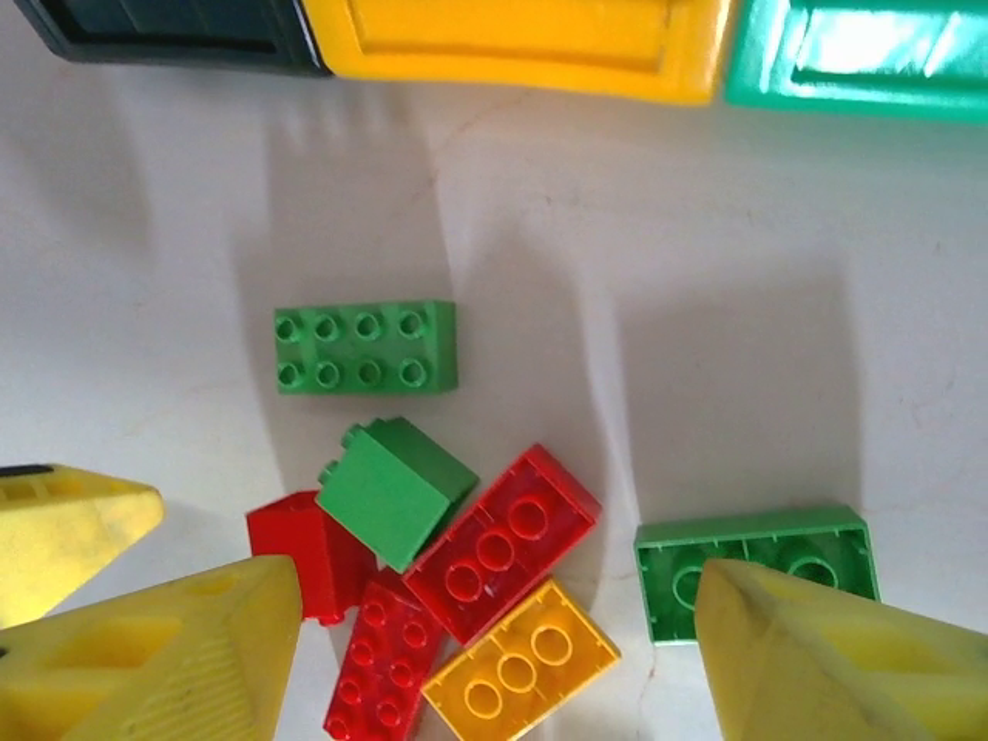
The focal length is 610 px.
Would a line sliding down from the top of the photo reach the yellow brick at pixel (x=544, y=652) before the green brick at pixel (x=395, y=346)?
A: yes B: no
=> B
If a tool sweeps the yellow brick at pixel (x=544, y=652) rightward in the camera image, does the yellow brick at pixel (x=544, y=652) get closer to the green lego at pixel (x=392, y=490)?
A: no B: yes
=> A
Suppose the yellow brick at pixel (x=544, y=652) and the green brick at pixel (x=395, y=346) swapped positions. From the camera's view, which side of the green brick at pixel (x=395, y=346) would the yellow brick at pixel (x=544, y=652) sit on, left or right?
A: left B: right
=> A
